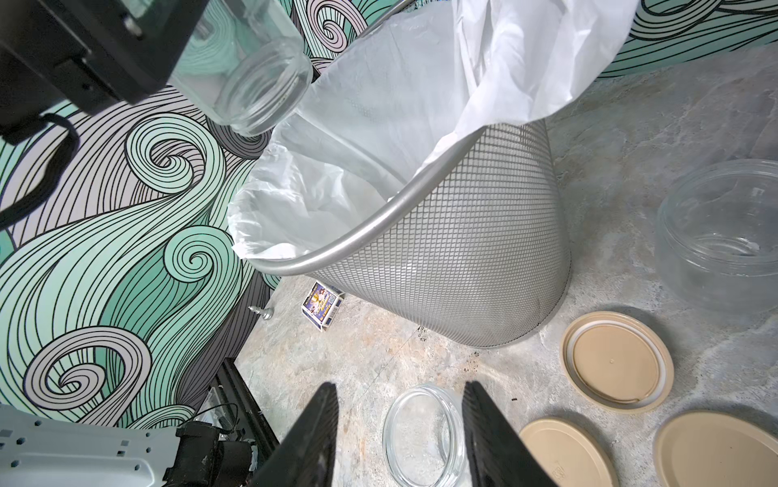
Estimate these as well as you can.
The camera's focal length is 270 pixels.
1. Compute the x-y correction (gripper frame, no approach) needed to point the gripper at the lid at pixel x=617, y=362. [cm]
The alignment correction needed for the lid at pixel x=617, y=362 in the gripper's frame is 21 centimeters to the right and 12 centimeters down.
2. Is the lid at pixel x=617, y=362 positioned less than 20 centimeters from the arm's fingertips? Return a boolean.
False
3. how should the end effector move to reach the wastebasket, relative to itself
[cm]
From the current fingertip position, the wastebasket is reached by moving 4 centimeters to the right, 0 centimeters up and 9 centimeters forward.
